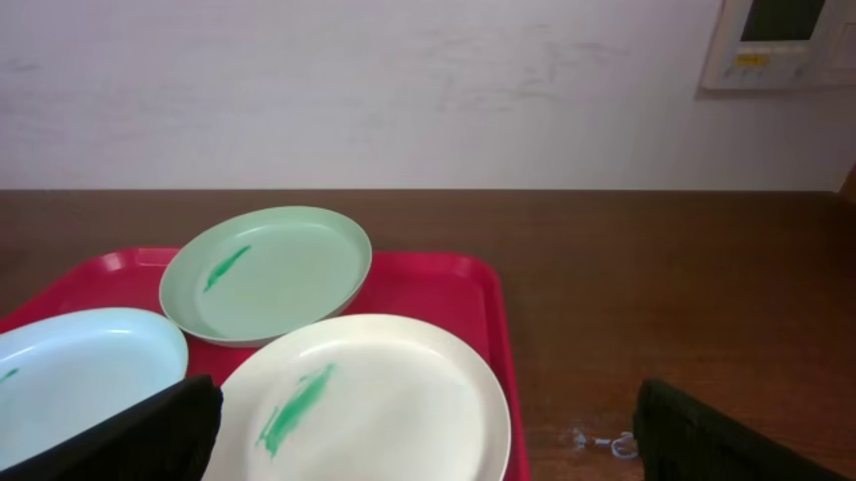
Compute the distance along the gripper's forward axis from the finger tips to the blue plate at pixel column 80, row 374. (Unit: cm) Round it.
approximately 18 centimetres

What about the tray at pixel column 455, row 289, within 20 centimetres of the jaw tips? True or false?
false

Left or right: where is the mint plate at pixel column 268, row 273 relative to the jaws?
left

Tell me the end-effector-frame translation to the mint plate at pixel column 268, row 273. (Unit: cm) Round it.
16 centimetres to the left, 14 centimetres down, 31 centimetres forward

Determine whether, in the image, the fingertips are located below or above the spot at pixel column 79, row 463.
above

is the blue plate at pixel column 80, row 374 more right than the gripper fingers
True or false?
false

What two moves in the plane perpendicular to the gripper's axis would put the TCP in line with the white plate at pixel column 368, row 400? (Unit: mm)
39 millimetres to the left, 155 millimetres down

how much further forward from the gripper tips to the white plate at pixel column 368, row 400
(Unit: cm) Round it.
approximately 15 centimetres

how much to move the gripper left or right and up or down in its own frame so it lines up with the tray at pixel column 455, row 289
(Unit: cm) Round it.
3 centimetres to the right, 14 centimetres down

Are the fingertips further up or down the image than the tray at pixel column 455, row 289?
down

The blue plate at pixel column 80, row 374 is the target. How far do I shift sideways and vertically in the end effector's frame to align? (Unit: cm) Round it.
26 centimetres to the left, 15 centimetres down

